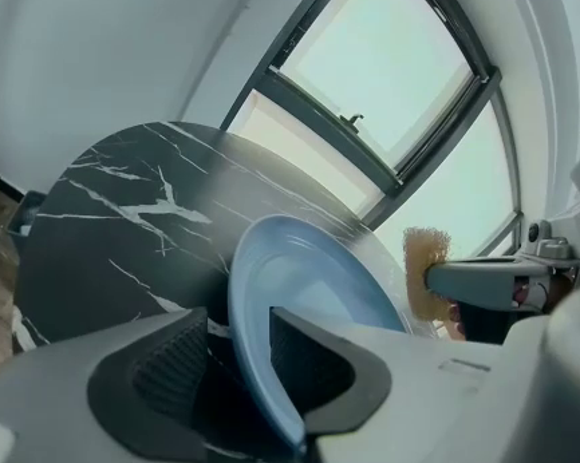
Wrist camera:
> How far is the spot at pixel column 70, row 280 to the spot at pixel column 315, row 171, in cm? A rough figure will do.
97 cm
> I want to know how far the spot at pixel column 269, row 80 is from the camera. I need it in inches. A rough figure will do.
24 in
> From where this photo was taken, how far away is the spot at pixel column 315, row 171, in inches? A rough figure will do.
37 in
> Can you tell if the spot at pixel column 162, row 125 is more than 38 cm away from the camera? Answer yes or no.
no
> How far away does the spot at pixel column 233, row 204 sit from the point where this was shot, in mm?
244 mm
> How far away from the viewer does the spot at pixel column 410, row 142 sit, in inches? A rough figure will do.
38 in
